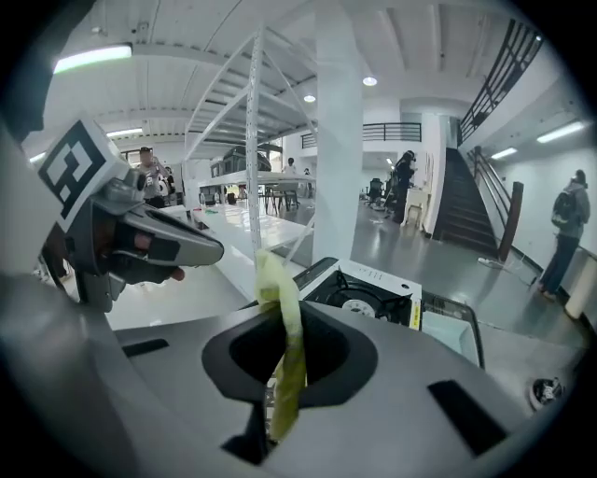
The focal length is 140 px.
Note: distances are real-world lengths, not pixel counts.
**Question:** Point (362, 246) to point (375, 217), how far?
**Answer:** Around 1.56 m.

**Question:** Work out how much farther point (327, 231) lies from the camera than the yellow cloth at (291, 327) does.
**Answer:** Around 0.83 m.

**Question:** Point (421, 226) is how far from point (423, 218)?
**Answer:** Around 0.15 m.

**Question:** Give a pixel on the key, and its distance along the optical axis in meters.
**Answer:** No key visible.

